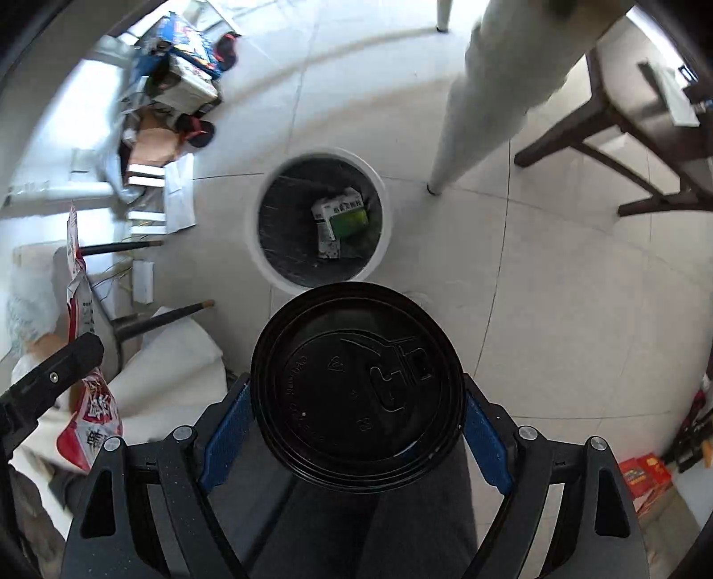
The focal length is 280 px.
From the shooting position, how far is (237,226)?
28.98 inches

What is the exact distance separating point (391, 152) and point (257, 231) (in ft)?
1.301

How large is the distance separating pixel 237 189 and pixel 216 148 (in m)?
0.186

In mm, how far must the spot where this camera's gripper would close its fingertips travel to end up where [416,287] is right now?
570

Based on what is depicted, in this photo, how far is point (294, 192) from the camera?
1.634 ft

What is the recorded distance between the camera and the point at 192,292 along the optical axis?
32.00 inches

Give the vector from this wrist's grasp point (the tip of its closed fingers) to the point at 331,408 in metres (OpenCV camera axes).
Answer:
(-0.010, 0.006, -0.025)

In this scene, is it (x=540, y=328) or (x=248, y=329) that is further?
(x=248, y=329)

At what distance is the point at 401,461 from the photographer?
9.6cm

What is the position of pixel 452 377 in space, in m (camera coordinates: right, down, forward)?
(0.040, 0.030, 0.103)

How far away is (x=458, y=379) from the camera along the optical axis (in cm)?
10.2

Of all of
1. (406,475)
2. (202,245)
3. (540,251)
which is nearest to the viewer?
(406,475)

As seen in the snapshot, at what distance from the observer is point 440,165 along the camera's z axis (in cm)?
37.3

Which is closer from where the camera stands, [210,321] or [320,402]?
[320,402]

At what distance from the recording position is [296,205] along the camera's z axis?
528 mm

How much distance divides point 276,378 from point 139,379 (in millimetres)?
606

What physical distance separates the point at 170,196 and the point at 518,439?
1.009m

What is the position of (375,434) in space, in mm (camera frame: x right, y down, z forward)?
(9, 53, 101)

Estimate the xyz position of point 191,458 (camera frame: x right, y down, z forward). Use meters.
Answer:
(-0.050, 0.048, 0.064)

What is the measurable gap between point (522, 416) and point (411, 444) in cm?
81.4

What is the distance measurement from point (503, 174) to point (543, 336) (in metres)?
0.445

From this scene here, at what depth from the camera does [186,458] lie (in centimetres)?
6.1

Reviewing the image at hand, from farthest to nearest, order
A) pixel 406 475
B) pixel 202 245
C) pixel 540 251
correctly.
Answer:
pixel 202 245 → pixel 540 251 → pixel 406 475

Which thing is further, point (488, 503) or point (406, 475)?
point (488, 503)

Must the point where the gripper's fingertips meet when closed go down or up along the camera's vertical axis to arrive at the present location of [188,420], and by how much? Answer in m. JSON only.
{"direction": "down", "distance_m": 0.234}

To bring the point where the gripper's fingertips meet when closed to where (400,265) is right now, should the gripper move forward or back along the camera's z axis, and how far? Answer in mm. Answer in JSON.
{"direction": "forward", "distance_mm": 541}

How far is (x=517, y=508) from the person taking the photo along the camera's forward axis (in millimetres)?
43
